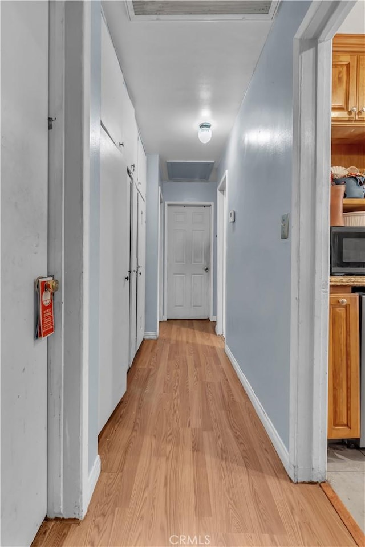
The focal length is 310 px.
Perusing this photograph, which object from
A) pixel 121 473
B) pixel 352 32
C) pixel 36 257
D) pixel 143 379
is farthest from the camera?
pixel 143 379

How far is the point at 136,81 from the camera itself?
8.05 ft

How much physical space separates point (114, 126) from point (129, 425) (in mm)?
1885

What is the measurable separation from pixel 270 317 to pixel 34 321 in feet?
4.24

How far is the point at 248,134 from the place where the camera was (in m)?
2.47

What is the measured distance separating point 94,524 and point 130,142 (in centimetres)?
256

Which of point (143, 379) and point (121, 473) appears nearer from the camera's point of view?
point (121, 473)

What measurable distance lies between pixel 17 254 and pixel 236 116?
273cm

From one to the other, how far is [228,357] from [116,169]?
2.22m

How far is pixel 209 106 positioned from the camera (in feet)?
9.39

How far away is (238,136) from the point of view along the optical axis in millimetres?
2920

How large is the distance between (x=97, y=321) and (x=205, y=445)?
92cm

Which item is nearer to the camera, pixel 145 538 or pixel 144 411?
pixel 145 538

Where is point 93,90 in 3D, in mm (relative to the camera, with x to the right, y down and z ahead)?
(-390, -804, 1357)

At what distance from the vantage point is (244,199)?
256cm

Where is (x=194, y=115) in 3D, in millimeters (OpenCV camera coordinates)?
(115, -1560, 3043)

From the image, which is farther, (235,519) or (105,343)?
(105,343)

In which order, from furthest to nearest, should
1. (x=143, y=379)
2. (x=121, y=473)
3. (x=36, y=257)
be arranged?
(x=143, y=379) > (x=121, y=473) > (x=36, y=257)

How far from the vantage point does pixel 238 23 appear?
1830mm

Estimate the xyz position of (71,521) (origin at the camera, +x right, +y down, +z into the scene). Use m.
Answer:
(-0.43, 0.95, 1.19)

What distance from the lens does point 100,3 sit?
4.87ft

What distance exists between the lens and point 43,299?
3.55ft

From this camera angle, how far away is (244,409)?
2115 millimetres
